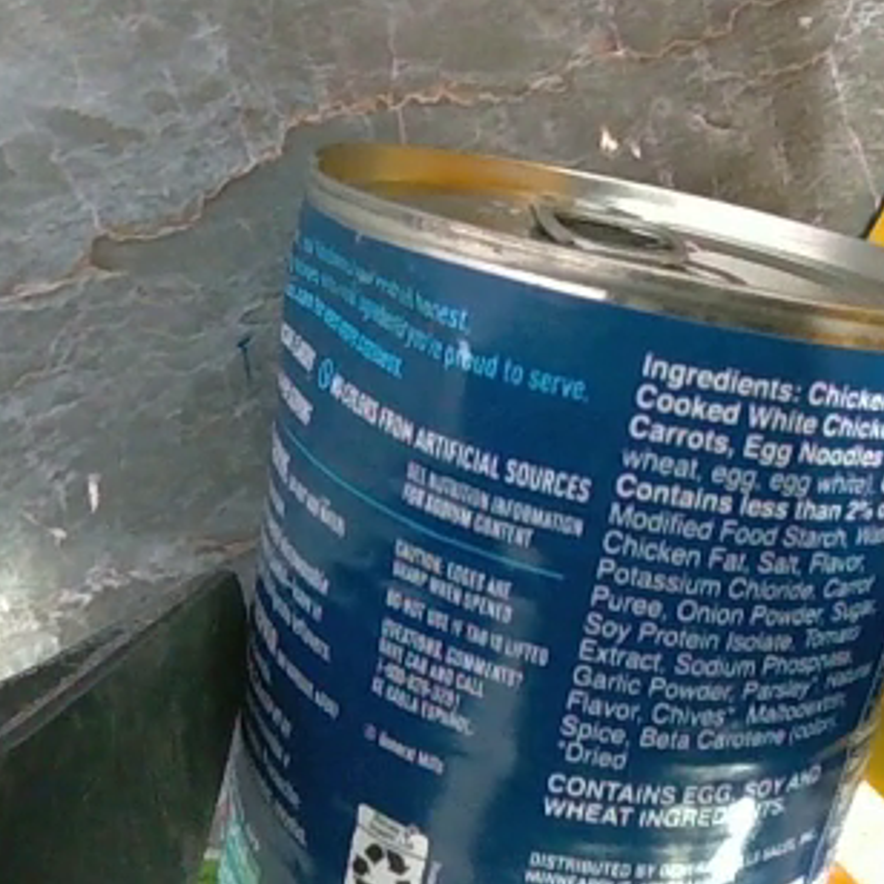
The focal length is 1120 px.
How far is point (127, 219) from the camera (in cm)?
15.0
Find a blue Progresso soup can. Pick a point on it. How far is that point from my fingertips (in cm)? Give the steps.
Where the fingertips would meet: pixel (570, 579), depth ≈ 14.9 cm
Blue Progresso soup can: pixel (618, 443), depth ≈ 9.8 cm
Forward = object depth - fingertip depth = 9.8 - 14.9 = -5.1 cm
Right of the fingertips ≈ 0.5 cm
Down from the fingertips ≈ -1.8 cm
Total distance = √(forward² + right² + down²) = √((-5.1)² + 0.5² + (-1.8)²) = 5.4 cm
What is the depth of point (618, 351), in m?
0.095
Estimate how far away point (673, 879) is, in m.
0.112
